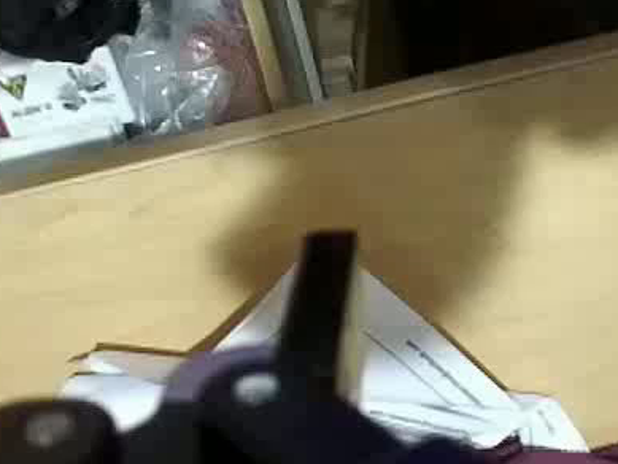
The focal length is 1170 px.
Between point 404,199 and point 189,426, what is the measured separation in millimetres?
520

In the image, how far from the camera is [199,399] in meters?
0.118

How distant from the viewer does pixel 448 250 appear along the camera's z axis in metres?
0.648

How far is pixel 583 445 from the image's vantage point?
0.717 metres

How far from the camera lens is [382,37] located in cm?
115.3

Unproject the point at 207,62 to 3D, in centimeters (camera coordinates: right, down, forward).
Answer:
(-6.1, -10.5, 72.6)

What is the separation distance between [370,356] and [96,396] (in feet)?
0.531

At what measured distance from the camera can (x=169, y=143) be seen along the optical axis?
64.1cm

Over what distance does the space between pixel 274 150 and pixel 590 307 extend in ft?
0.672

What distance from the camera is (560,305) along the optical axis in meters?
0.664

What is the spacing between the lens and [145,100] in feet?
2.551

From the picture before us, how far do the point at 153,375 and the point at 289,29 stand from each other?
0.232 metres

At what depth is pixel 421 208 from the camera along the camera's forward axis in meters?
0.635

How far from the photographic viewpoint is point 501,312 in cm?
66.8

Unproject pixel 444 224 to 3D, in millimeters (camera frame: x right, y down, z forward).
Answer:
(75, -4, 639)

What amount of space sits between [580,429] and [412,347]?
0.138 meters

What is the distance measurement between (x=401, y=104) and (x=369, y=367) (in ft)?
0.493

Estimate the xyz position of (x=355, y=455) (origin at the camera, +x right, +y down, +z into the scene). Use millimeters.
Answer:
(4, 19, 103)
